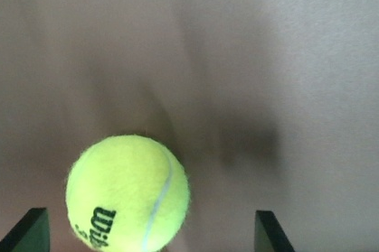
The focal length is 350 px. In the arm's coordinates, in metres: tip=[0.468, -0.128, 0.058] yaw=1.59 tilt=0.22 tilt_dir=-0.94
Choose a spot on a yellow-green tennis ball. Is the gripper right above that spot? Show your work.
Yellow-green tennis ball: pixel (127, 194)
Spot straight below the gripper: (158, 212)
Offset right in the picture ~ -0.014 m
Offset up in the picture ~ 0.010 m
Picture right, in the arm's axes = (cos(yaw), sin(yaw)) = (cos(1.59), sin(1.59)) = (-0.019, 1.000)
Picture up, in the arm's axes = (-sin(yaw), cos(yaw)) = (-1.000, -0.019)
Move = offset right * picture right + offset up * picture up = -0.014 * (-0.019, 1.000) + 0.010 * (-1.000, -0.019) = (-0.010, -0.014) m
Goal = tip + move = (0.468, -0.128) + (-0.010, -0.014) = (0.458, -0.142) m
Distance to move = sqrt((-0.010)**2 + (-0.014)**2) = 0.017 m
Lined up (within 0.02 m)? 0.017 < 0.02, so yes
